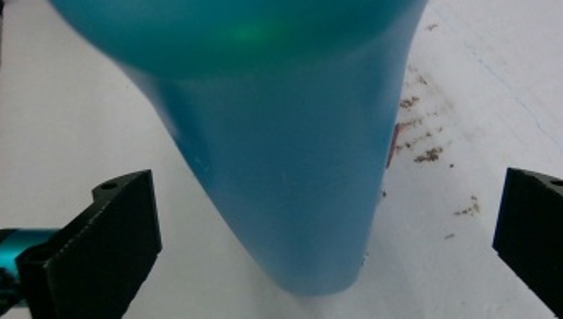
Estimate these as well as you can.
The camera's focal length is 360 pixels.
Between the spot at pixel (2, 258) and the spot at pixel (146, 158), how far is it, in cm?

14.6 cm.

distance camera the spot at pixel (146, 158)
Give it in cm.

21.2 cm.

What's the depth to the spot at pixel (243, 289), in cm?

17.1 cm.

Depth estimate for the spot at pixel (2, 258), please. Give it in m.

0.069 m.

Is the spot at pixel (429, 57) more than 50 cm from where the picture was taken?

No.

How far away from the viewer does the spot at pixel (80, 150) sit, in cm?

22.1 cm.

